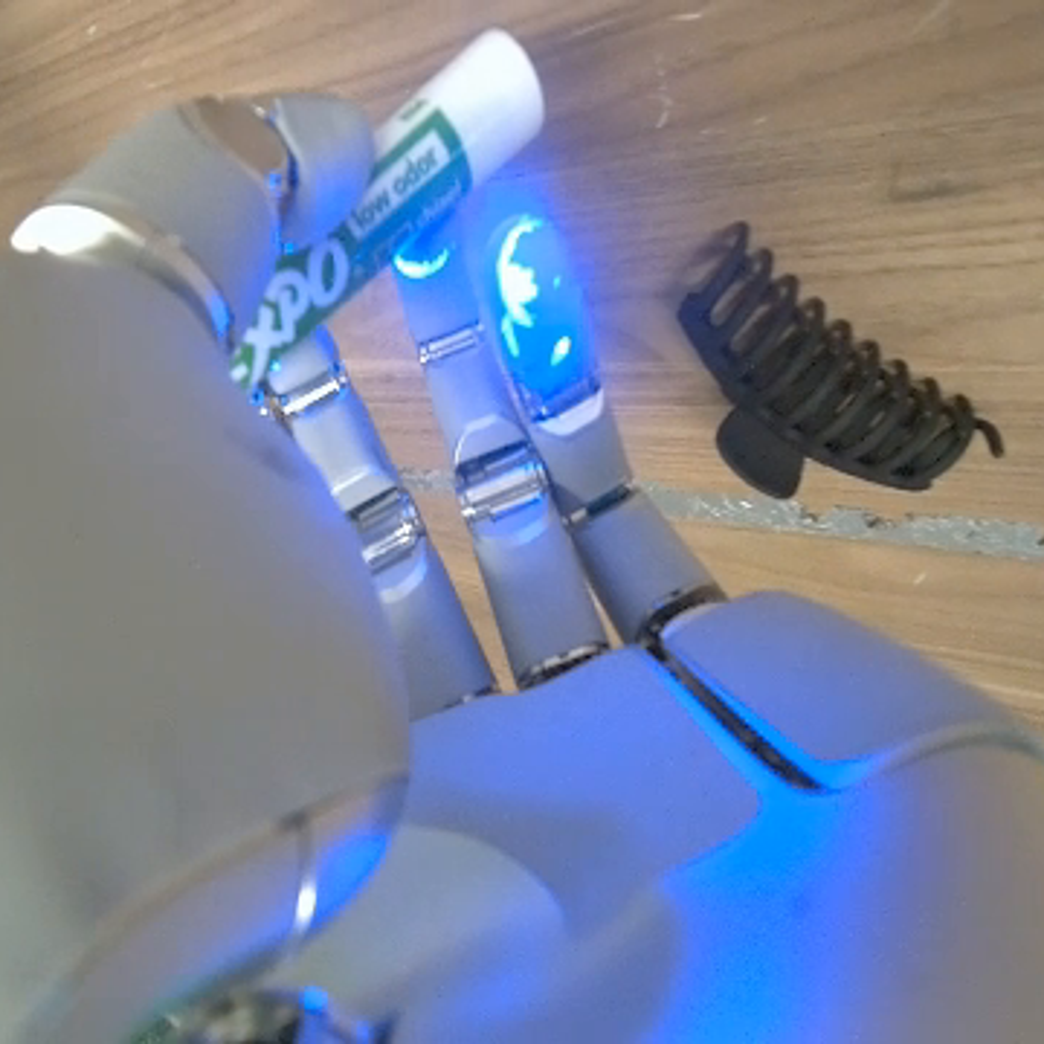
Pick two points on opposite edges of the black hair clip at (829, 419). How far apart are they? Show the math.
Actual size: about 10.5 cm
Edge pixels: (683, 302), (916, 488)
Size in pixels = sqrt((916 - 683)^2 + (488 - 302)^2) = 298 px
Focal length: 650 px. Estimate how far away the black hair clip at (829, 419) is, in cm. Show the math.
Depth = focal length * actual size / size in pixels = 650 * 10.5 / 298 = 22.9 cm
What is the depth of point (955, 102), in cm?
18.0
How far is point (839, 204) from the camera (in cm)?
20.9
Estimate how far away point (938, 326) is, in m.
0.22
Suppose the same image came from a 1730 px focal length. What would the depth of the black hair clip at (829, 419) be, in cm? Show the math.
Depth = focal length * actual size / size in pixels = 1730 * 10.5 / 298 = 61.0 cm
